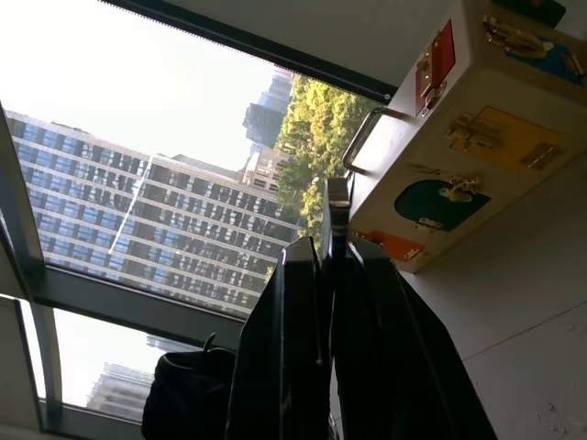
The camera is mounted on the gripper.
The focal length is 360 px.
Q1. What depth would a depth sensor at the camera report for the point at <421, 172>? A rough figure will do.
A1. 335 mm.

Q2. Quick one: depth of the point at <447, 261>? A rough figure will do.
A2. 440 mm.

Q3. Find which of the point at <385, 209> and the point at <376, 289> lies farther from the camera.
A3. The point at <385, 209>.

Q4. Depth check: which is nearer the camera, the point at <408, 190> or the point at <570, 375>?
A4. The point at <570, 375>.

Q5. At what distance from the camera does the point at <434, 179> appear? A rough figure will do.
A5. 338 mm.

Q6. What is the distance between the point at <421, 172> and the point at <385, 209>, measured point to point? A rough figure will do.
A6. 65 mm.

